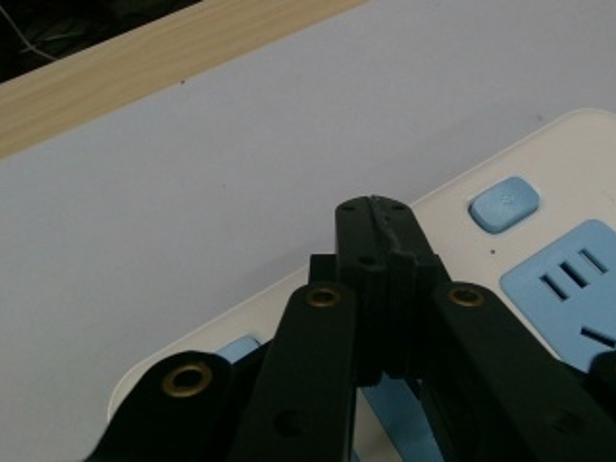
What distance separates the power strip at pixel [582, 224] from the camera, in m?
Roughly 0.11 m.
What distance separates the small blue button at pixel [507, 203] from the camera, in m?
Roughly 0.11 m.
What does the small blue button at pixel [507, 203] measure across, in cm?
Around 1 cm across.
